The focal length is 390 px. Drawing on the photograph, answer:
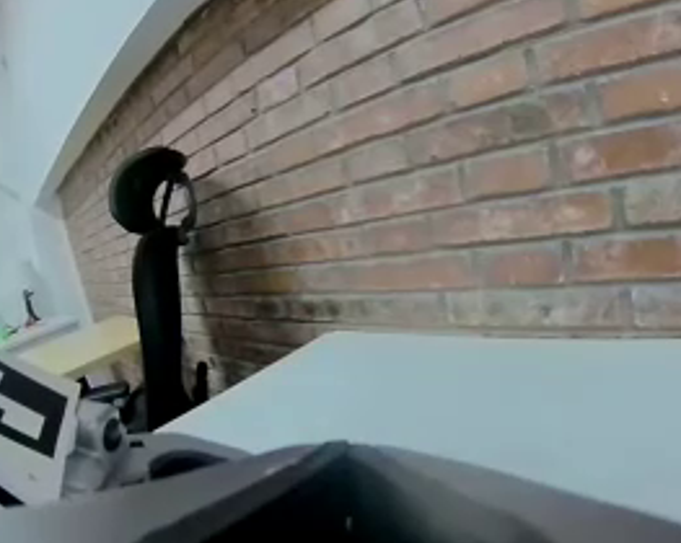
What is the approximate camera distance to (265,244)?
764mm

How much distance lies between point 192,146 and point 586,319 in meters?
0.839

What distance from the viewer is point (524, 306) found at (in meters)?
0.460

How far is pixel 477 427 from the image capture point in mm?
337

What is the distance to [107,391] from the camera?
37.43 inches

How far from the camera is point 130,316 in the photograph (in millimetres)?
1471

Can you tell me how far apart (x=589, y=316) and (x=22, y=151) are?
2.415 m

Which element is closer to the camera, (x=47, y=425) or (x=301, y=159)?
(x=47, y=425)

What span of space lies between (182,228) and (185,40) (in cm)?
42.5

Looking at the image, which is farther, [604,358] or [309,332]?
[309,332]

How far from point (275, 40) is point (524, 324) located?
59.4 cm

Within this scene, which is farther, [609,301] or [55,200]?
[55,200]

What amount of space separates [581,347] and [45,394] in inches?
19.09

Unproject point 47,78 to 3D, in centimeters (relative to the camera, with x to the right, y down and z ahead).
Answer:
(-104.2, -66.6, 113.3)

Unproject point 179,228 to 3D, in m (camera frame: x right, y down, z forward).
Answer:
(-0.335, -0.088, 0.791)

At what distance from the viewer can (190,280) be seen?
102.2 centimetres

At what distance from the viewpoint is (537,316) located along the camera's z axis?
0.452m

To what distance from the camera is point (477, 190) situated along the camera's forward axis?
460 millimetres

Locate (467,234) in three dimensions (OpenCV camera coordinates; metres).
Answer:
(0.163, -0.048, 0.486)

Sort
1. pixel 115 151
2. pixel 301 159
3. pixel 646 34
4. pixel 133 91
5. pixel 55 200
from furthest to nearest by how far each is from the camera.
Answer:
pixel 55 200 > pixel 115 151 > pixel 133 91 > pixel 301 159 > pixel 646 34

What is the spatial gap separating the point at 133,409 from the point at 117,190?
1.952ft

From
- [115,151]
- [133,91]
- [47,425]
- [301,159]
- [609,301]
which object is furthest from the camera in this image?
[115,151]

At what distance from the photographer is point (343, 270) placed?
25.43 inches
